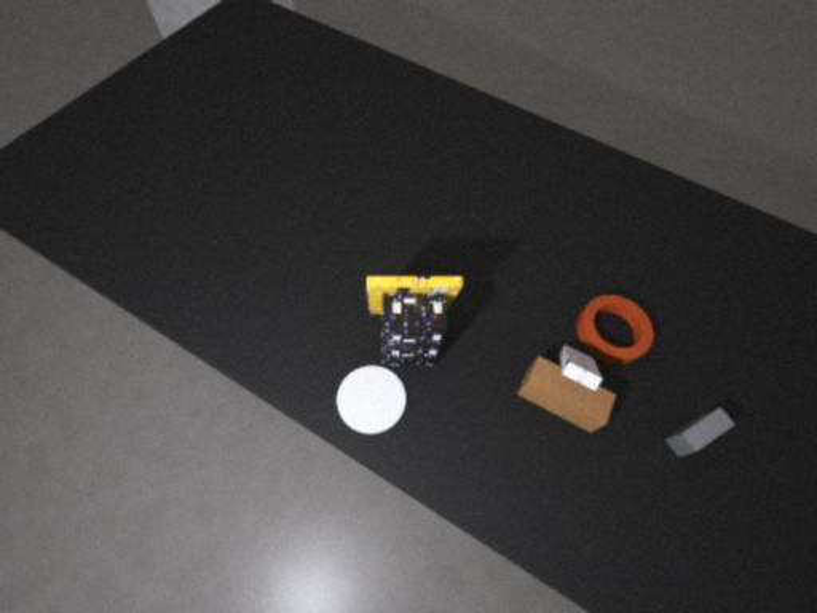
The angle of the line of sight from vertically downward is 28 degrees.
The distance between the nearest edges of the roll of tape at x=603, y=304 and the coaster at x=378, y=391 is 11.6 inches.
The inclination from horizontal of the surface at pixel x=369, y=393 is 0 degrees.
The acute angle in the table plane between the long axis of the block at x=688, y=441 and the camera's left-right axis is 29 degrees.
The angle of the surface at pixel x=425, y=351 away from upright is 0 degrees.
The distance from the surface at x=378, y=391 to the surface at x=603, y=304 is 15.1 inches.
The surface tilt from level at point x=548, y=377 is 0 degrees.
